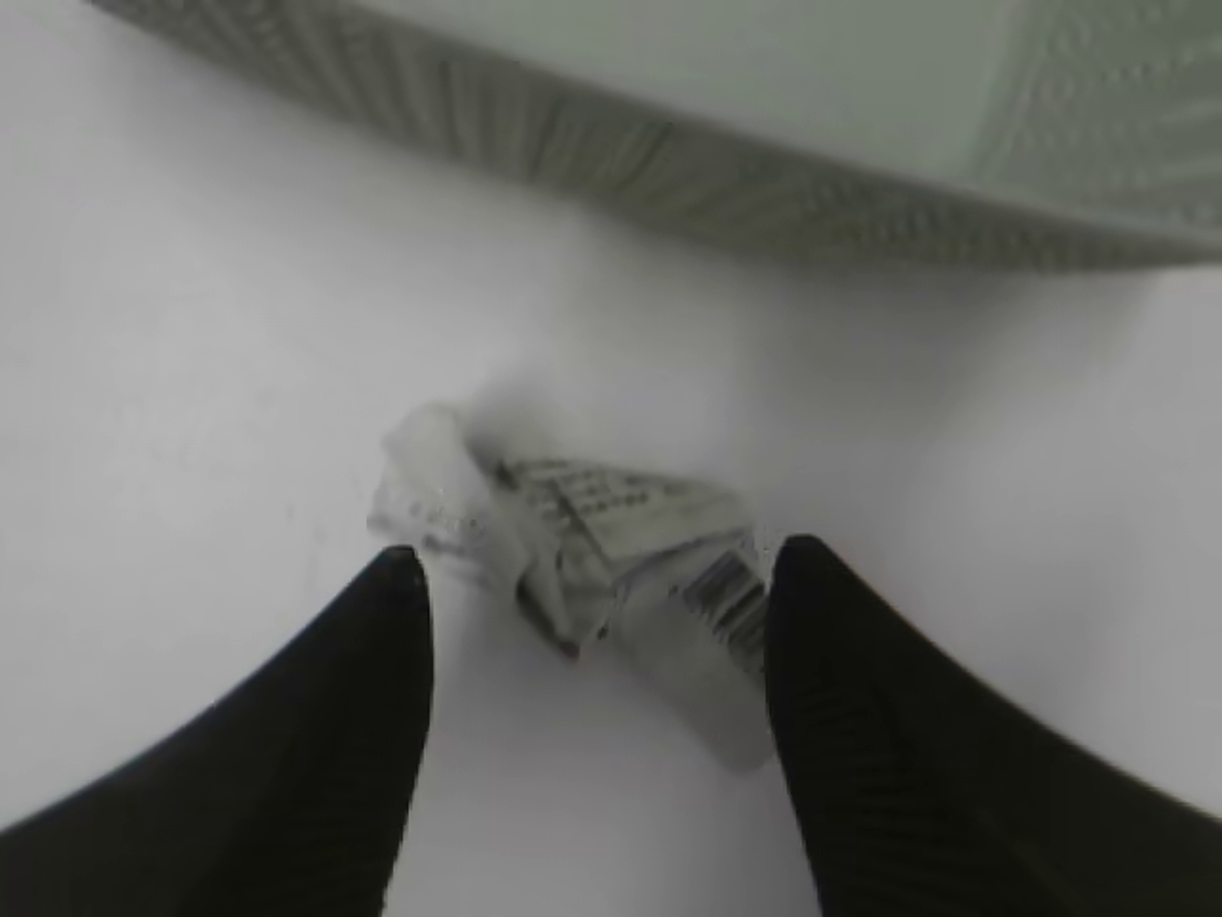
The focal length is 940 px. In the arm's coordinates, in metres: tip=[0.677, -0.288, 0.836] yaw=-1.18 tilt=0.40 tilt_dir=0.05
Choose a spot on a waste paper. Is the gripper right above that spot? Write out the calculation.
Waste paper: pixel (573, 535)
Spot straight below the gripper: (575, 573)
Offset right in the picture ≈ 0.000 m
Offset up in the picture ≈ 0.005 m
Picture right, in the arm's axes = (cos(yaw), sin(yaw)) = (cos(-1.18), sin(-1.18)) = (0.381, -0.925)
Picture up, in the arm's axes = (-sin(yaw), cos(yaw)) = (0.925, 0.381)
Move = offset right × picture right + offset up × picture up = 0.000 × (0.381, -0.925) + 0.005 × (0.925, 0.381) = (0.005, 0.002) m
Goal = tip + move = (0.677, -0.288) + (0.005, 0.002) = (0.682, -0.286) m
Length of the move = √(0.005² + 0.002²) = 0.005 m
Lined up (within 0.02 m)? 0.005 < 0.02, so yes
